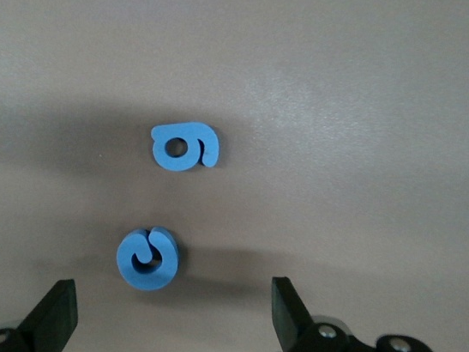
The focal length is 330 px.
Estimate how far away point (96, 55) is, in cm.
16.8
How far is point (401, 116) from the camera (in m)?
0.166
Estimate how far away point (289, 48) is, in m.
0.164
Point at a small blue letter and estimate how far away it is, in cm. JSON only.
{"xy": [201, 140], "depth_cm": 16.6}
